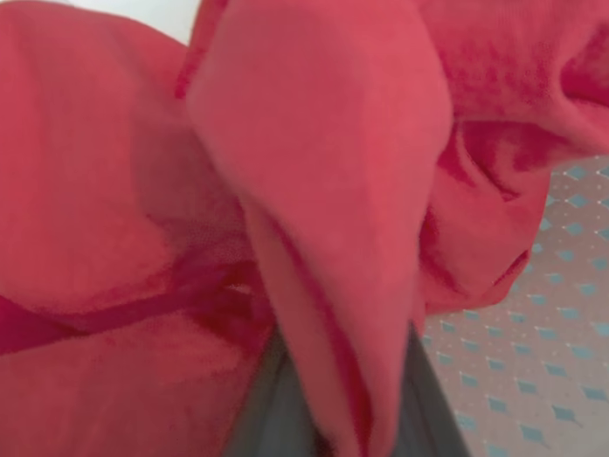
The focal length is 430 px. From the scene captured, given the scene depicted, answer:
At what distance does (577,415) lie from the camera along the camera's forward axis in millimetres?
115

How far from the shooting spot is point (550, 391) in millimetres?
126

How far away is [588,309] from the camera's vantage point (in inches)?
5.45

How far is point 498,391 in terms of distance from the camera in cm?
13.5

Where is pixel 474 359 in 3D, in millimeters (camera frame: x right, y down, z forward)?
(62, 48, 152)

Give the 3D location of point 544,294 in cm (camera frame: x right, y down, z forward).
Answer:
(9.2, 2.6, 15.5)

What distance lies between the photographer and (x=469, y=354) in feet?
0.509

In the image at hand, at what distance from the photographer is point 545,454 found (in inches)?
4.31

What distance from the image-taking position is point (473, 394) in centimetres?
13.9

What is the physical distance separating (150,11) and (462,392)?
0.196 m

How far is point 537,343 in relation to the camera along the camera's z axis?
14.4cm

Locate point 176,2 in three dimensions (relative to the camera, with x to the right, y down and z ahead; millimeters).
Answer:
(-55, -98, 187)

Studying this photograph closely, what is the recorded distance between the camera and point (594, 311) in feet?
0.448
